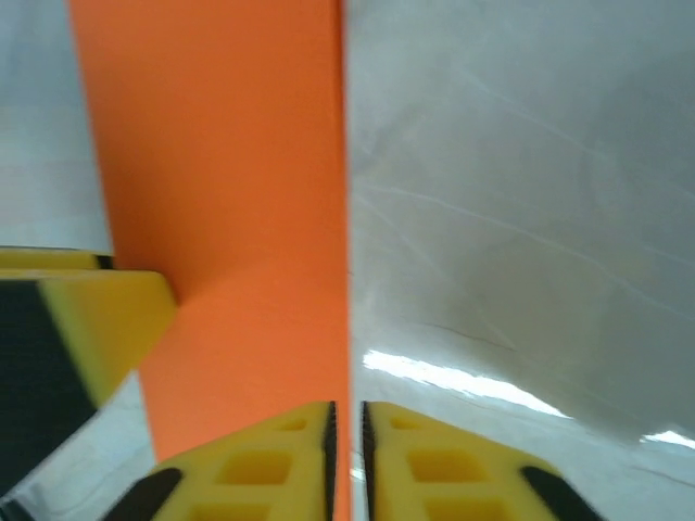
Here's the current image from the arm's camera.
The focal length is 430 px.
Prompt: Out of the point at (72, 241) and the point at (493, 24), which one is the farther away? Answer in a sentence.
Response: Ranking the point at (72, 241) and the point at (493, 24) by depth, the farther comes out as the point at (72, 241).

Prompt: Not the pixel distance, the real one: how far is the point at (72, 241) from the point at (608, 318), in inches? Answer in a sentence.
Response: The real-world distance between the point at (72, 241) and the point at (608, 318) is approximately 9.5 in.

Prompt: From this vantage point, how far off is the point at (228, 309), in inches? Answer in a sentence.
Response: The point at (228, 309) appears at a camera distance of 5.3 in.

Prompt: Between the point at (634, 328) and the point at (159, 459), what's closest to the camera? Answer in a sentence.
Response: Between the point at (634, 328) and the point at (159, 459), the one more in the foreground is the point at (634, 328).

